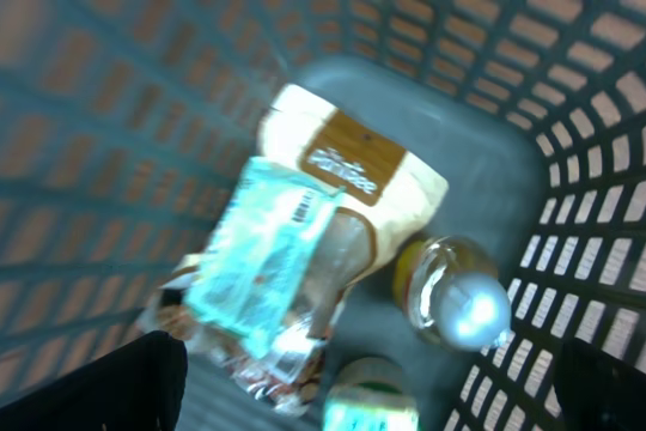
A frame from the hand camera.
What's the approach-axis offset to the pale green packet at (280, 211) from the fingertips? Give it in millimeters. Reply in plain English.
About 180 mm.
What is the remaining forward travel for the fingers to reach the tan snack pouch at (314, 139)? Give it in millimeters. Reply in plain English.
That'd be 226 mm.
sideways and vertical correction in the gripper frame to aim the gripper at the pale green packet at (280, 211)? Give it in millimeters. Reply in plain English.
It's 60 mm left and 46 mm down.
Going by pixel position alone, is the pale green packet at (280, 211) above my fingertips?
Yes.
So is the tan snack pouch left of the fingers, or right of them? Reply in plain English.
Left, I think.
